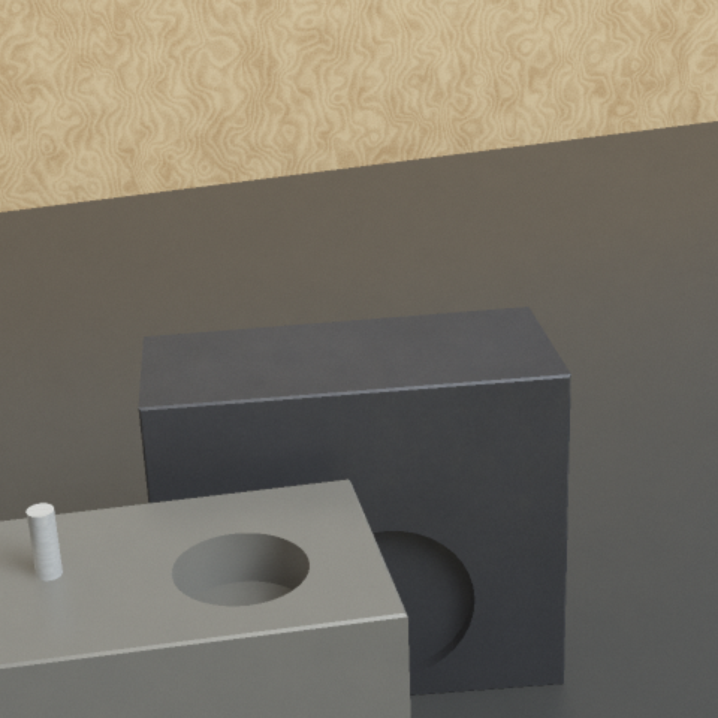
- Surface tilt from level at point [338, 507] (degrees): 0°
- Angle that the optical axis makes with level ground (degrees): 23°
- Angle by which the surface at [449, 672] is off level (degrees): 90°
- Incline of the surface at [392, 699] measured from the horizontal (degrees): 90°
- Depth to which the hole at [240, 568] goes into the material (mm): 11 mm
